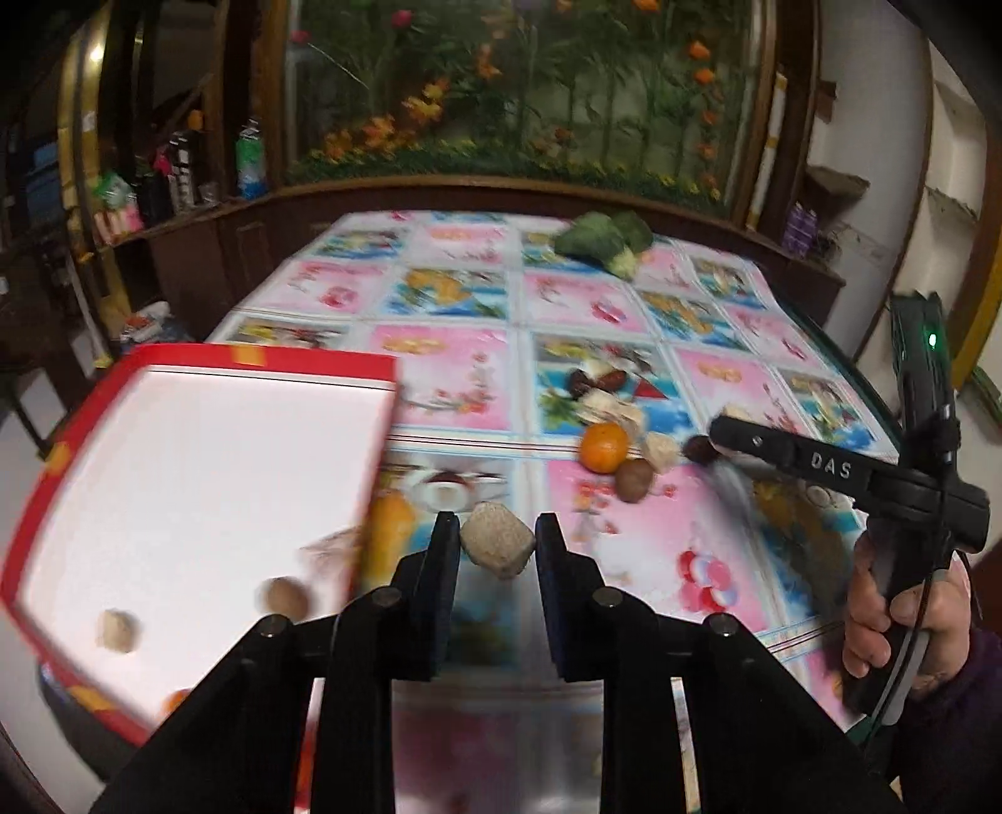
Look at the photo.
- Would the pale beige rough fruit at pixel <499, 543> take up less of the picture if it were relocated to the green vegetable at pixel <638, 235>'s position?
- Yes.
- If this photo were flipped horizontally, which side would the red-rimmed white box at pixel <189, 484> be on, right or left?
- Right.
